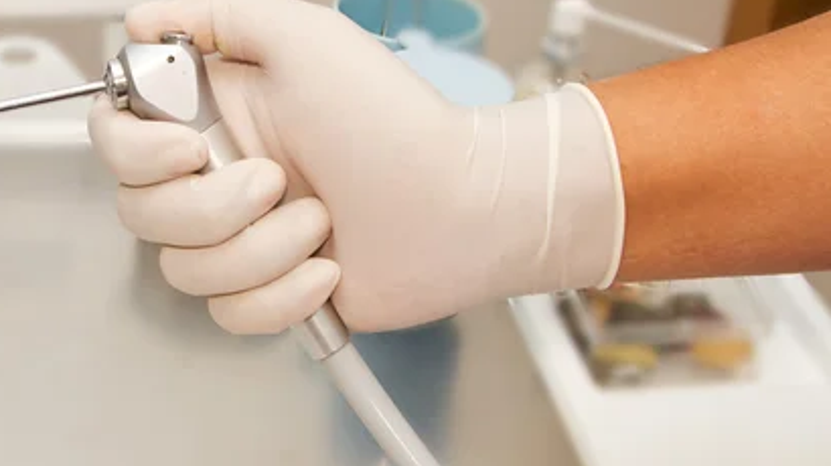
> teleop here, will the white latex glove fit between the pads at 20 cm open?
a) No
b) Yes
b
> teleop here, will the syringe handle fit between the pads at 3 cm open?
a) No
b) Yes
b
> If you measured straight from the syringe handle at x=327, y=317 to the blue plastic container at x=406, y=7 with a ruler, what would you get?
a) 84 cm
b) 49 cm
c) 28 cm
c
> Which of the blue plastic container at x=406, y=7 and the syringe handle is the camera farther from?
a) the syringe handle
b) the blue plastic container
b
